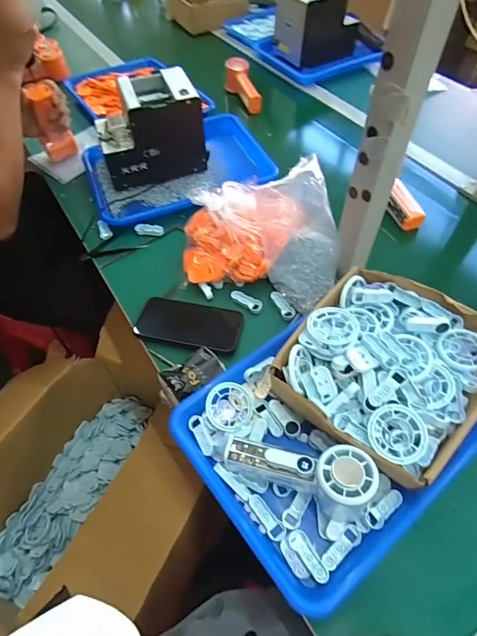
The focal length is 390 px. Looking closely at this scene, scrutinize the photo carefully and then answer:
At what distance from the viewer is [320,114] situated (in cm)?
101.1

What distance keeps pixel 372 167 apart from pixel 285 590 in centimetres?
45.1

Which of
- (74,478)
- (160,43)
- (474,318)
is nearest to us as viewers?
(474,318)

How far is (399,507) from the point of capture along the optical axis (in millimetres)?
415

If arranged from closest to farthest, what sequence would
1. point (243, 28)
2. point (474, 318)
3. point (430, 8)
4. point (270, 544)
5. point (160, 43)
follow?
1. point (430, 8)
2. point (270, 544)
3. point (474, 318)
4. point (243, 28)
5. point (160, 43)

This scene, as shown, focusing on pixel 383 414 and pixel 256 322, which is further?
pixel 256 322

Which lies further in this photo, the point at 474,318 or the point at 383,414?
the point at 474,318

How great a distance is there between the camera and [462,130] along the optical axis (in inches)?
36.92

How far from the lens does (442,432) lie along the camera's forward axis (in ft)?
1.34

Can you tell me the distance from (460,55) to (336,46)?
6.320 feet

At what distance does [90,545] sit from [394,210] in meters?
0.72

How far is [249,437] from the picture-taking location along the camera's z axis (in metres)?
0.46

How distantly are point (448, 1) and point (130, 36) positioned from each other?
1.92m

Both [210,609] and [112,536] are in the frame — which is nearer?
[210,609]

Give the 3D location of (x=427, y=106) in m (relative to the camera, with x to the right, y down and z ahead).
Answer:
(0.456, -0.510, 0.950)

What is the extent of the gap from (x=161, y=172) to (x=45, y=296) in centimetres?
39.1

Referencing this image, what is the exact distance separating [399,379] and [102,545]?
50.5cm

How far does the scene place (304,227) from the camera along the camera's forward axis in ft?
2.05

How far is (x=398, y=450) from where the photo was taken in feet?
1.31

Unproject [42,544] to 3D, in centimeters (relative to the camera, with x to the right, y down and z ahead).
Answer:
(-37.8, 43.7, 75.9)

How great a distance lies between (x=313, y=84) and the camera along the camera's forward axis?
3.150ft

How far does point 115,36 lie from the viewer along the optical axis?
1.84 meters

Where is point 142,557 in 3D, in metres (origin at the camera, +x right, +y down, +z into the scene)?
(-0.139, 0.347, 0.571)
